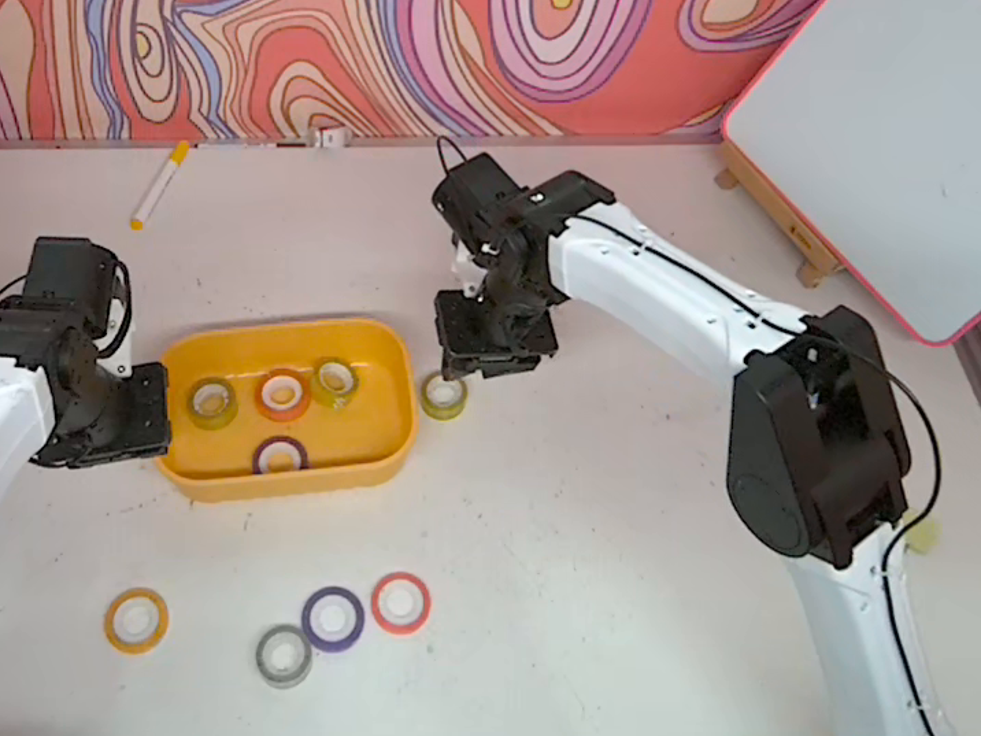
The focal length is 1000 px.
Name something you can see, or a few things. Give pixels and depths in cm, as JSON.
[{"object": "orange tape roll", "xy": [137, 620], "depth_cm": 86.8}, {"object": "grey clear tape roll", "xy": [282, 654], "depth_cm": 84.5}]
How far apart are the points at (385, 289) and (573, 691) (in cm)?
44.0
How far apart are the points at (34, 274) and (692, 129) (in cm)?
86.2
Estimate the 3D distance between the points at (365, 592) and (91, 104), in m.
0.675
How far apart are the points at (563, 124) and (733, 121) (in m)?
0.202
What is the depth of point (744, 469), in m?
0.590
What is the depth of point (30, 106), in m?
1.218
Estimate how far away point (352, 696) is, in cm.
83.7
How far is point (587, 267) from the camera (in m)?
0.684
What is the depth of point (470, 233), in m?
0.814
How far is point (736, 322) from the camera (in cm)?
60.0
